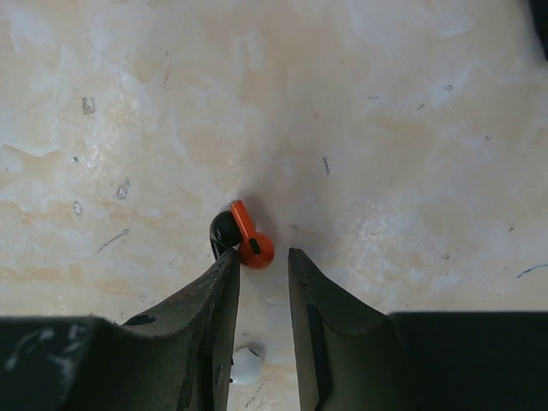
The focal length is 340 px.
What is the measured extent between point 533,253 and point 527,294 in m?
0.020

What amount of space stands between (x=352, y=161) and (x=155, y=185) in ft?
0.284

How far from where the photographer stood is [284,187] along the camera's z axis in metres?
0.145

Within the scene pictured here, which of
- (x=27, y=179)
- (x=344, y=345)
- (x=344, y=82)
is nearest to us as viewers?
(x=344, y=345)

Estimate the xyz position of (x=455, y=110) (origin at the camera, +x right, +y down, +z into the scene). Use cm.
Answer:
(7.2, -3.9, 13.2)

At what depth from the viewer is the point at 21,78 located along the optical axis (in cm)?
14.3

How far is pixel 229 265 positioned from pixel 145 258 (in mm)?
62

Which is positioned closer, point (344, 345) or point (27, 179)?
point (344, 345)

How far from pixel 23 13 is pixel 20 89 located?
0.030 metres

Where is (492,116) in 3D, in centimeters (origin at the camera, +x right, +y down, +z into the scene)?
(8.7, -3.6, 13.2)

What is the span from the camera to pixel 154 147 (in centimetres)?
14.5

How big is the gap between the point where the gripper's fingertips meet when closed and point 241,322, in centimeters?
4.0

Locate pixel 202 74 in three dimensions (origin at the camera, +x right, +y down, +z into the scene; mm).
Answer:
(-29, -55, 137)

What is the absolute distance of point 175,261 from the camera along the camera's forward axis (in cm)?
15.8

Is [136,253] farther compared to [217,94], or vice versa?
[136,253]

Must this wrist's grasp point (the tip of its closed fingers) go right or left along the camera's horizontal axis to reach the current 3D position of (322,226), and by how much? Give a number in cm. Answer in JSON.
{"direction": "right", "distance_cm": 2.5}

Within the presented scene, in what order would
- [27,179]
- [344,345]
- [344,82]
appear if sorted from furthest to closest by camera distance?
[27,179] → [344,82] → [344,345]

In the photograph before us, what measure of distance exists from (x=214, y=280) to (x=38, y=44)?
0.126 meters

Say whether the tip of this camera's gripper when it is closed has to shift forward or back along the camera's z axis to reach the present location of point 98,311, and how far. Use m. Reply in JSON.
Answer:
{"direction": "forward", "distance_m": 0.019}

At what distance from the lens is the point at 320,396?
68 mm

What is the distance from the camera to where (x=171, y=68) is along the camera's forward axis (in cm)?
13.7

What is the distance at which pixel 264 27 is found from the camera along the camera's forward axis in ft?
0.428

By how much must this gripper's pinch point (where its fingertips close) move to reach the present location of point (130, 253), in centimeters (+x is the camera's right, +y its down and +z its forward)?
(-6.4, 0.1, 1.0)

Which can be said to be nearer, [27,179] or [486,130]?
[486,130]

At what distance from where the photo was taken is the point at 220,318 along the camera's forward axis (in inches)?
3.41

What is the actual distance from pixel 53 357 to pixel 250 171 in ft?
0.388

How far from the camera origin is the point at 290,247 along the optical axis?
0.497 ft
